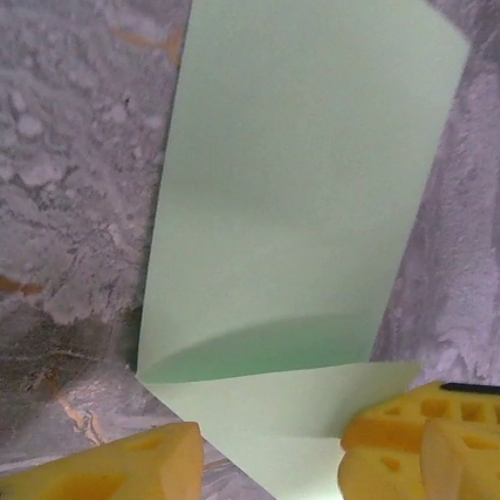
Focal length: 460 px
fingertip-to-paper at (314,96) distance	8.1 centimetres
